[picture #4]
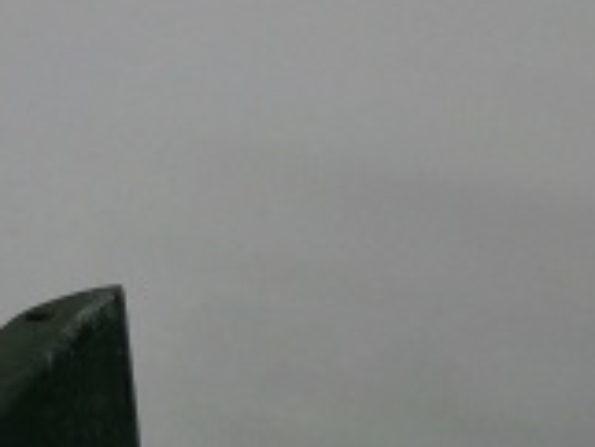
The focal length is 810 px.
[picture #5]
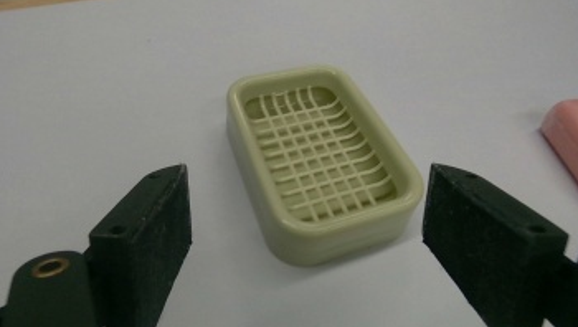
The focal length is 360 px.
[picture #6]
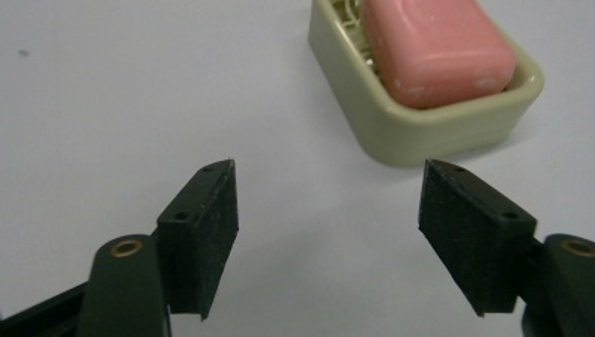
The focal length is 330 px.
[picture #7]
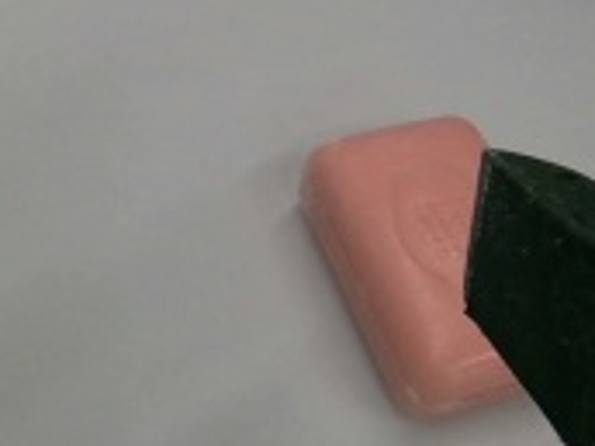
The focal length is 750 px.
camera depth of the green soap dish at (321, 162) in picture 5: 21.2 cm
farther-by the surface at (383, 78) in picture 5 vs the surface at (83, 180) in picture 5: 8.6 cm
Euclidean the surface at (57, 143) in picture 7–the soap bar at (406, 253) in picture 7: 11.2 cm
